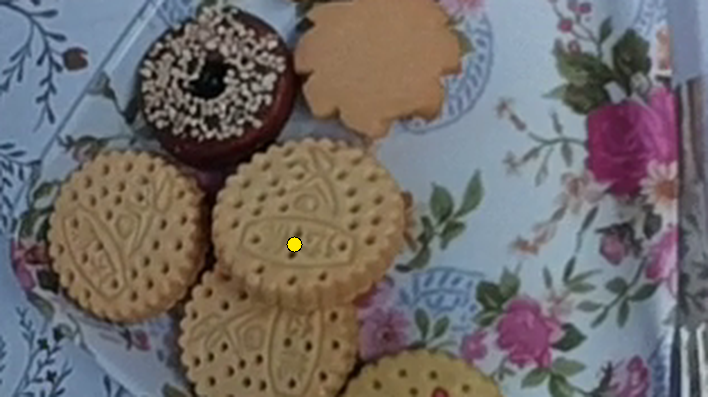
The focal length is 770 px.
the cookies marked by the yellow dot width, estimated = 0.047 meters
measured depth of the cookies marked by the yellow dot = 0.183 meters
